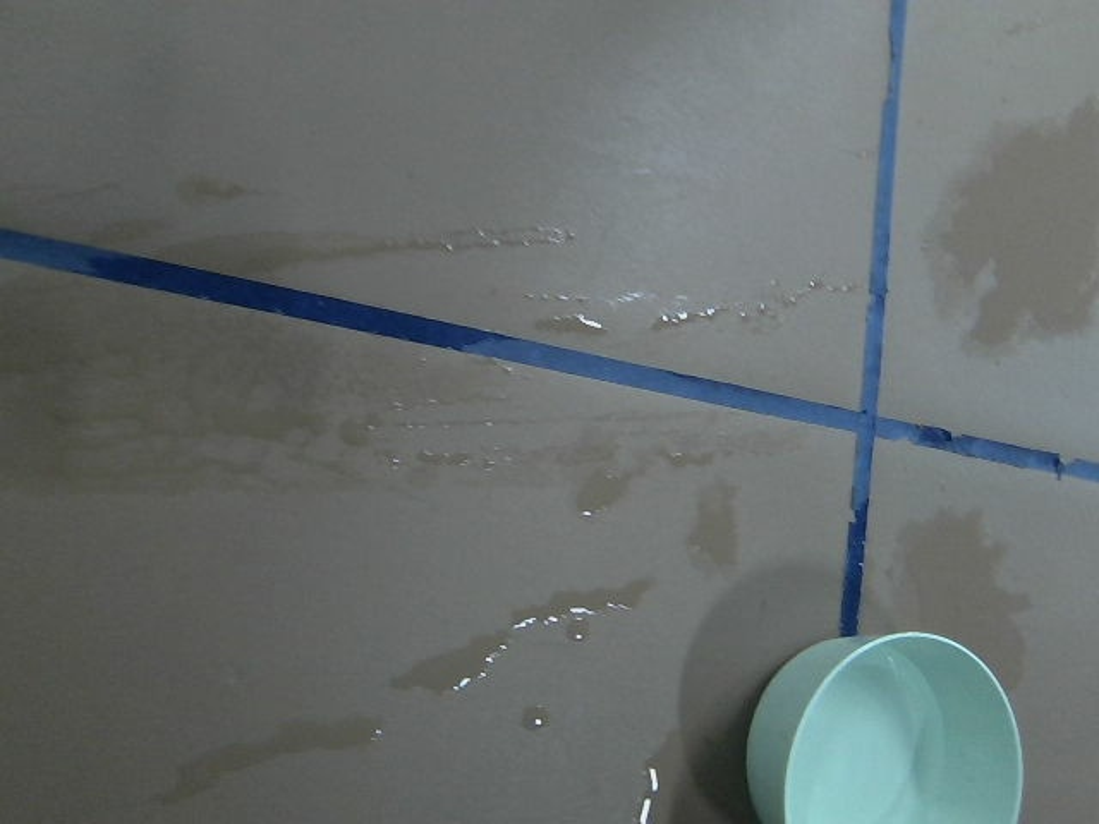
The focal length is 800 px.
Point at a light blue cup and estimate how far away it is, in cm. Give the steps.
Location: (890, 728)
Endpoints: (751, 727), (1015, 727)
Span in pixels = 1015 - 751 = 264 px
True span ≈ 11.3 cm
Depth = focal length · true span / span in pixels = 800 · 11.3 / 264 = 34.2 cm
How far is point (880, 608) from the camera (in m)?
0.367
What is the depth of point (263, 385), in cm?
28.3
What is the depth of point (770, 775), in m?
0.307
